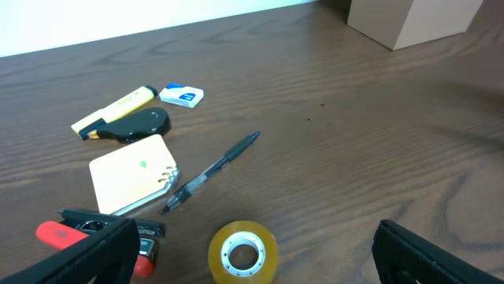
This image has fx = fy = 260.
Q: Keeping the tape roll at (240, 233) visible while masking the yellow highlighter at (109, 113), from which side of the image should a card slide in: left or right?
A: left
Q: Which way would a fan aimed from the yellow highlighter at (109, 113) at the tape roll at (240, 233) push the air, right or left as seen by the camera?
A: right
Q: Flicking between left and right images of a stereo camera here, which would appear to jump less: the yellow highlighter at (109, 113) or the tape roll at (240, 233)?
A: the yellow highlighter
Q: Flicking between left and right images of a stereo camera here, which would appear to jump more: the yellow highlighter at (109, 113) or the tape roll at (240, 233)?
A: the tape roll
